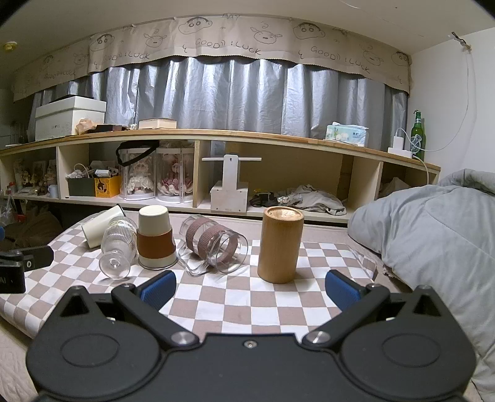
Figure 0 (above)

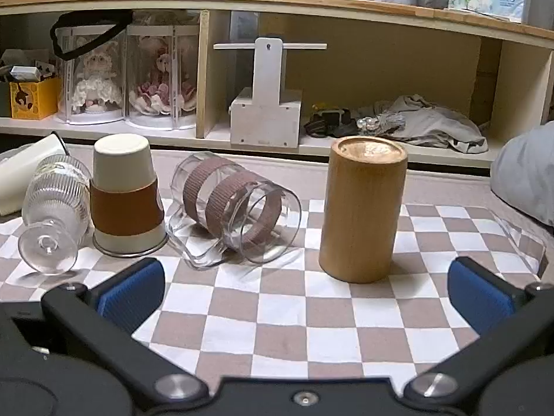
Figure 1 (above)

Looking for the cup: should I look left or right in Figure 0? left
